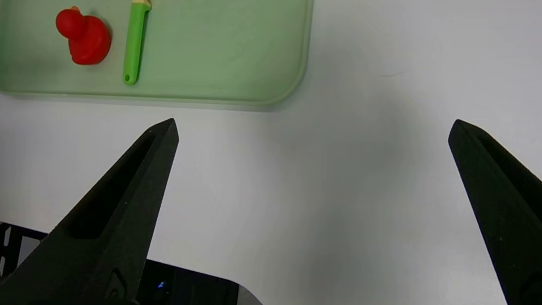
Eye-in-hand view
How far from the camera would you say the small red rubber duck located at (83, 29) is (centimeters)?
33.1cm

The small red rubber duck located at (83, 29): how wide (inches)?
1.5in

